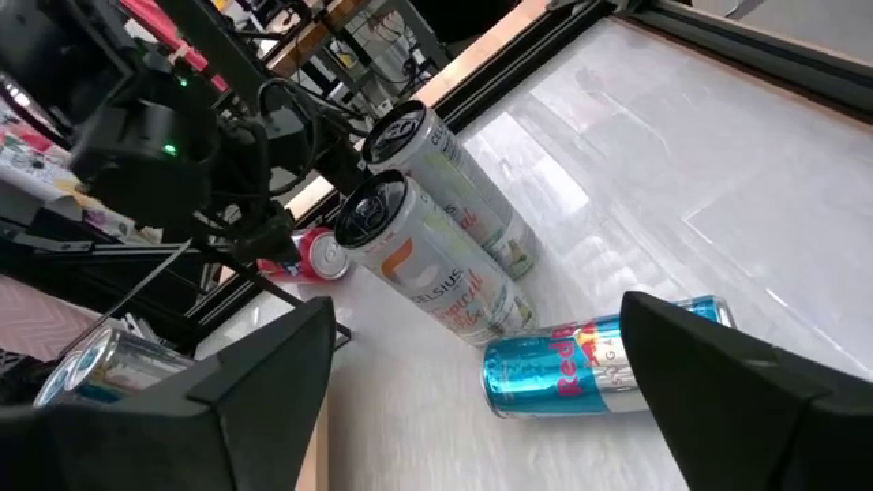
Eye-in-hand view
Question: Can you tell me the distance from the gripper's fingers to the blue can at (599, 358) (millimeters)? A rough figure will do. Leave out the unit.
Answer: 147

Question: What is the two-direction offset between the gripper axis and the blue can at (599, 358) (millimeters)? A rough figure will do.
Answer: right by 75, then down by 80

